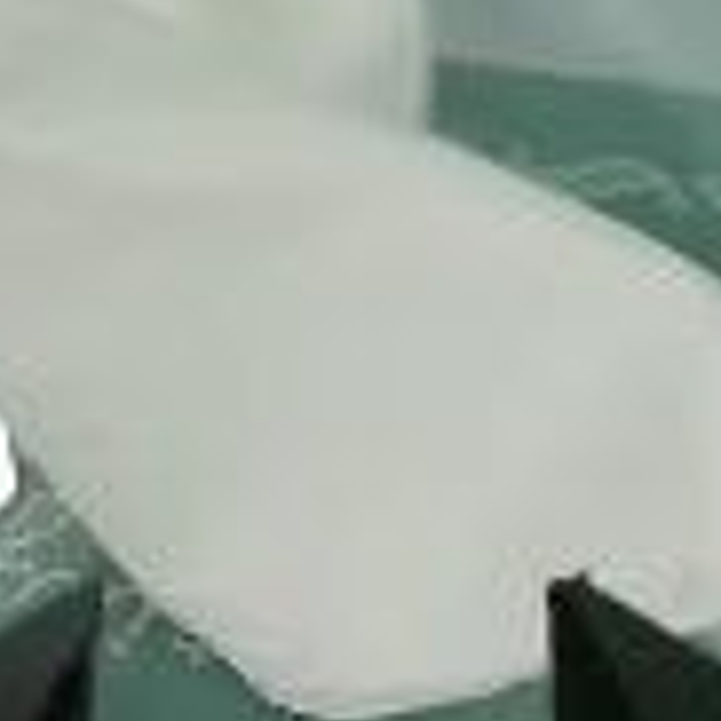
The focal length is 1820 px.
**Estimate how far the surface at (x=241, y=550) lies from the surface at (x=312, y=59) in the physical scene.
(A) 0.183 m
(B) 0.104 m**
(B)

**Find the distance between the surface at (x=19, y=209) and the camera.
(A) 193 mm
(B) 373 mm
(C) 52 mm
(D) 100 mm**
(B)

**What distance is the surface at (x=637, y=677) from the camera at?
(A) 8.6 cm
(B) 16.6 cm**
(B)

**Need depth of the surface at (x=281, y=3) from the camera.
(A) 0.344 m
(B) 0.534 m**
(A)

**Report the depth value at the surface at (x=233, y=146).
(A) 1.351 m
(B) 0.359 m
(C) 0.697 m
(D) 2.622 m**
(B)

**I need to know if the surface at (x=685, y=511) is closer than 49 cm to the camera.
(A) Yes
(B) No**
(A)

